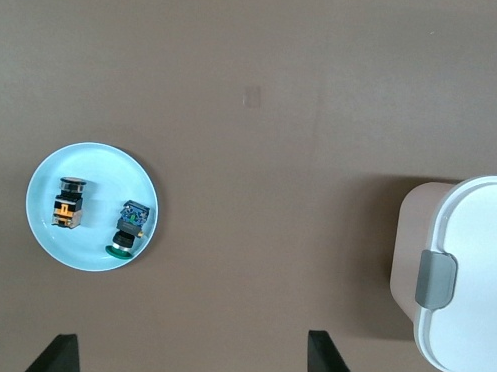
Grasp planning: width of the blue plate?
0.185m
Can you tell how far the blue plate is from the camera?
0.554m
